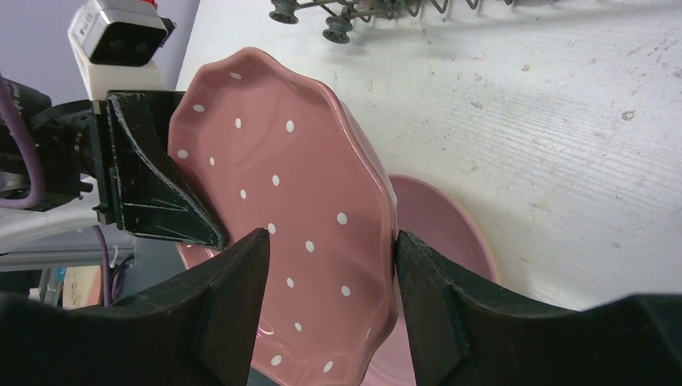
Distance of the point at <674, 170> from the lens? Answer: About 21.4 cm
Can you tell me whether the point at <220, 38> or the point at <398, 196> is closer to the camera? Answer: The point at <398, 196>
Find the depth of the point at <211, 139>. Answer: About 22.7 cm
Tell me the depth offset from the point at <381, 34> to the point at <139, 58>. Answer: About -12.7 cm
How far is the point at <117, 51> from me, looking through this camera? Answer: About 23.0 cm
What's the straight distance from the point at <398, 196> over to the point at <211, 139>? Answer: About 16.3 cm
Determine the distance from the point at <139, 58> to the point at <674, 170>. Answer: About 35.9 cm
